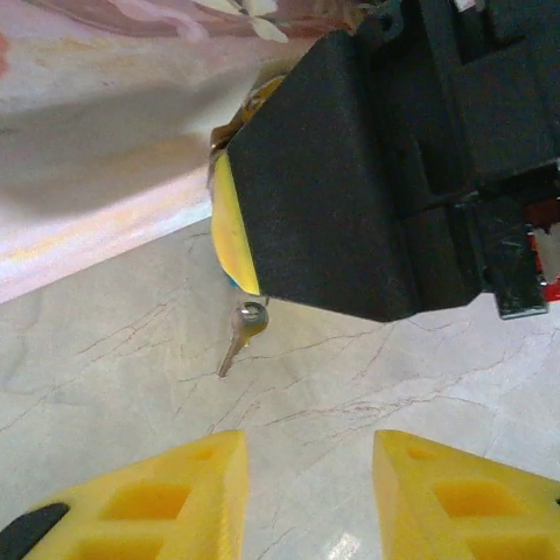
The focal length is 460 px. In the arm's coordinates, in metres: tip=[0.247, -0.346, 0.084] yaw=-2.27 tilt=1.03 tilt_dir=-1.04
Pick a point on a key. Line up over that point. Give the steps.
Key: at (250, 317)
Going straight down, the gripper lands at: (209, 480)
Gap right in the image ~ 0.010 m
Gap up in the image ~ 0.057 m
Image right, in the arm's axes = (cos(yaw), sin(yaw)) = (cos(-2.27), sin(-2.27)) = (-0.644, -0.765)
Image up, in the arm's axes = (-sin(yaw), cos(yaw)) = (0.765, -0.644)
Move = gap right * image right + gap up * image up = 0.010 * (-0.644, -0.765) + 0.057 * (0.765, -0.644) = (0.037, -0.044) m
Target = tip + move = (0.247, -0.346) + (0.037, -0.044) = (0.284, -0.390) m
Length of the move = sqrt(0.037**2 + (-0.044)**2) = 0.057 m
Lined up before the move (within 0.02 m)? 0.057 >= 0.02, so no
